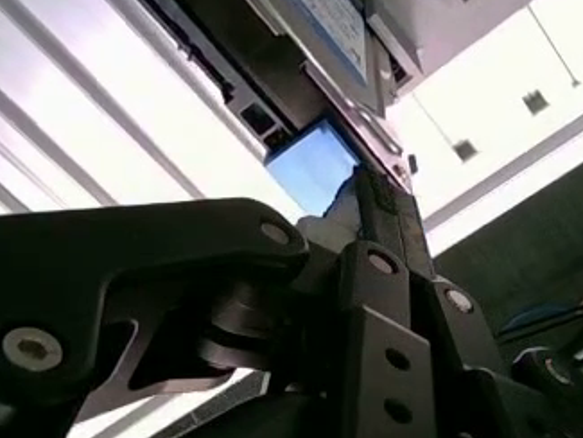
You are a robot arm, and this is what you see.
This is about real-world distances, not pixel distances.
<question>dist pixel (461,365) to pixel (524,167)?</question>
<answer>Estimated: 27.0 cm.</answer>
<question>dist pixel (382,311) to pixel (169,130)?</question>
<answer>Estimated: 26.3 cm.</answer>
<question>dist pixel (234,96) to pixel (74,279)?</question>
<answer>Estimated: 10.0 cm.</answer>
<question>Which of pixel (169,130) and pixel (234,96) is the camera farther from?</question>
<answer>Looks like pixel (169,130).</answer>
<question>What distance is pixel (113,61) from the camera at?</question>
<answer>Roughly 33.5 cm.</answer>
